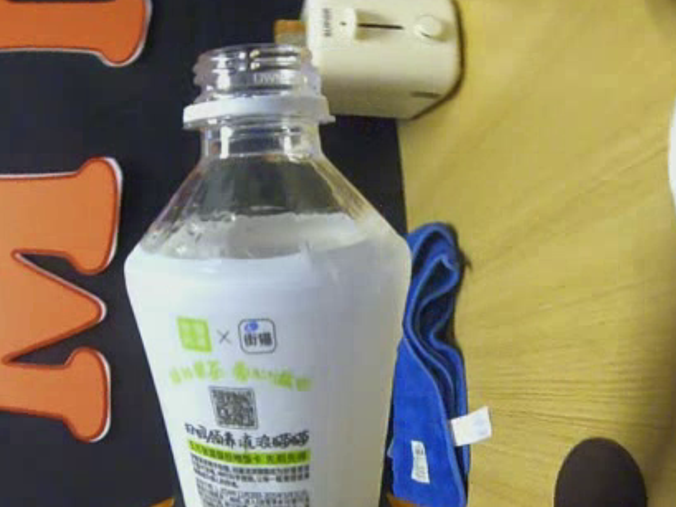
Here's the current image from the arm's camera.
**how far apart the cream toaster at [382, 50] and the dark round coaster at [599, 504]
(Unit: cm)**
48.9

**Please compare the surface at [136, 207] and the dark round coaster at [599, 504] and say which is nearer to the camera.**
dark round coaster at [599, 504]

**Give the depth of the cream toaster at [382, 50] relative to the camera. (Unit: cm)**
50.9

**What's the range from the camera to the surface at [245, 271]? (Unit: cm)**
8.5

**Does the camera see the surface at [261, 504] at a greater distance than the surface at [104, 486]? Reply YES or NO.**
NO

**So how far away from us is the surface at [293, 164] in this picture? (Unit: cm)**
10.3

**What's the distance between the surface at [356, 65] and the surface at [245, 271]? (Unit: cm)**
48.1

**The surface at [190, 306] further away than the surface at [356, 65]? Reply YES or NO.**
NO

